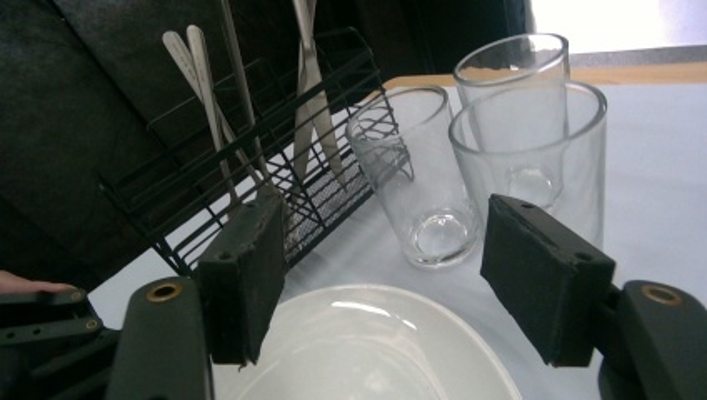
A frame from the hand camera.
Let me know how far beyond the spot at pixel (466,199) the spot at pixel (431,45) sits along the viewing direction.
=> 47.7 inches
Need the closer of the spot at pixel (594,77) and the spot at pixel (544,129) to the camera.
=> the spot at pixel (544,129)
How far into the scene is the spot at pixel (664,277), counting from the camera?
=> 7.4 inches
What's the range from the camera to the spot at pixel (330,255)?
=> 12.1 inches
